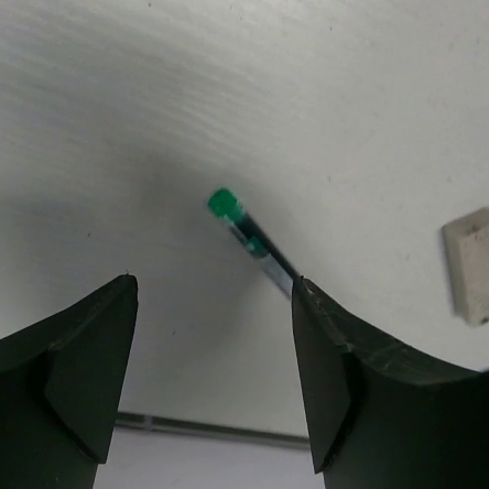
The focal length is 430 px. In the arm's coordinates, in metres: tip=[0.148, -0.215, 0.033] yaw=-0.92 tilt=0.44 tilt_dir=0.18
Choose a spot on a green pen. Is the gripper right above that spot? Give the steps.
Green pen: at (225, 205)
Where the gripper would land: (202, 254)
Offset right in the image ~ 0.008 m
Offset up in the image ~ 0.023 m
Image right, in the arm's axes = (cos(yaw), sin(yaw)) = (cos(-0.92), sin(-0.92)) = (0.606, -0.796)
Image up, in the arm's axes = (-sin(yaw), cos(yaw)) = (0.796, 0.606)
Move = offset right * image right + offset up * image up = 0.008 * (0.606, -0.796) + 0.023 * (0.796, 0.606) = (0.023, 0.008) m
Target = tip + move = (0.148, -0.215) + (0.023, 0.008) = (0.171, -0.207) m
Distance to move = sqrt(0.023**2 + 0.008**2) = 0.024 m
Lined up (within 0.02 m)? 0.024 >= 0.02, so no
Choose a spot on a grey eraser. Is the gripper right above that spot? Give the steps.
Grey eraser: at (474, 238)
Where the gripper would land: (202, 254)
Offset right in the image ~ 0.107 m
Offset up in the image ~ 0.004 m
Image right, in the arm's axes = (cos(yaw), sin(yaw)) = (cos(-0.92), sin(-0.92)) = (0.606, -0.796)
Image up, in the arm's axes = (-sin(yaw), cos(yaw)) = (0.796, 0.606)
Move = offset right * image right + offset up * image up = 0.107 * (0.606, -0.796) + 0.004 * (0.796, 0.606) = (0.068, -0.083) m
Target = tip + move = (0.148, -0.215) + (0.068, -0.083) = (0.216, -0.298) m
Distance to move = sqrt(0.068**2 + (-0.083)**2) = 0.107 m
Lined up (within 0.02 m)? 0.107 >= 0.02, so no
